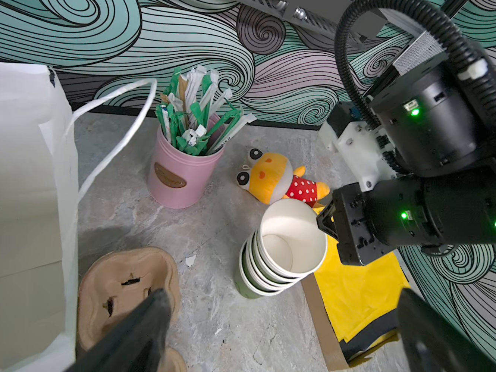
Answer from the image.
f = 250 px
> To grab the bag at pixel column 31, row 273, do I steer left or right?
Left, as far as I can tell.
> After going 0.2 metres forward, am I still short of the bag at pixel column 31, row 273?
No.
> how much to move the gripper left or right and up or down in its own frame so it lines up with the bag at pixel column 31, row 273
Go 0.328 metres left and 0.190 metres down.
